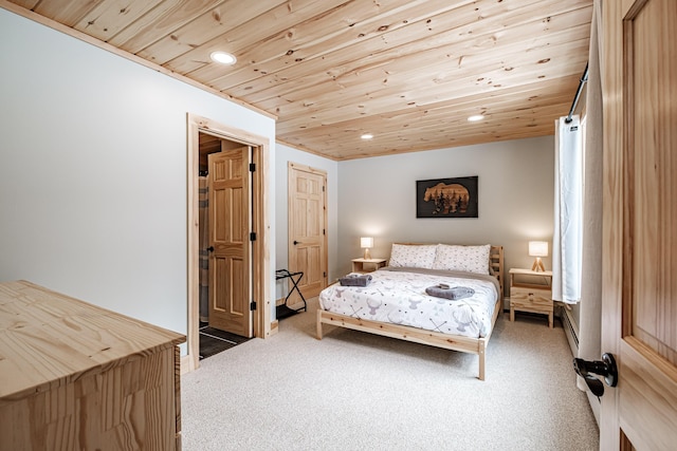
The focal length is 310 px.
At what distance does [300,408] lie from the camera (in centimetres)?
211

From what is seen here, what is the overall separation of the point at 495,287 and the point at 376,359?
5.73ft

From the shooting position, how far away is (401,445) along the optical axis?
177 centimetres

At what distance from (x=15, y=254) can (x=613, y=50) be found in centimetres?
272

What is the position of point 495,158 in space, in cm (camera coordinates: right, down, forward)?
(229, -97, 452)

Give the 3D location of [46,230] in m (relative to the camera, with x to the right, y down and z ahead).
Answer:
(-1.74, 0.03, 1.84)

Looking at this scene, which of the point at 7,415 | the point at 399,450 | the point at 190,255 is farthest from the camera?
the point at 190,255

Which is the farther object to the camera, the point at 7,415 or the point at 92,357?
the point at 92,357

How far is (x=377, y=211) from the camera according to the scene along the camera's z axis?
5.52m

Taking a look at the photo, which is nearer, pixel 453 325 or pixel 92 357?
pixel 92 357

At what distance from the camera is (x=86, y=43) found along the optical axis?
2.03 m

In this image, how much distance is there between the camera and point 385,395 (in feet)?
7.48

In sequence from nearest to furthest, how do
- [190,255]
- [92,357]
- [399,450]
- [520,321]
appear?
[92,357], [399,450], [190,255], [520,321]

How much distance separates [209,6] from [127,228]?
156 cm

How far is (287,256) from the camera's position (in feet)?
15.7

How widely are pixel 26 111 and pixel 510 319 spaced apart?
16.0ft

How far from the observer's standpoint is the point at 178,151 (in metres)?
2.54

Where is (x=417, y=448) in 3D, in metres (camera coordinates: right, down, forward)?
(0.44, 1.25, 1.74)

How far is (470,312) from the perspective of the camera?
8.50 ft

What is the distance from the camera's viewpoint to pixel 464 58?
2258mm

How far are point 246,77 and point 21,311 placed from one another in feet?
7.12

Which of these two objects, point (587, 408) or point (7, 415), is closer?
point (7, 415)

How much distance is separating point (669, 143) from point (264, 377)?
269 centimetres
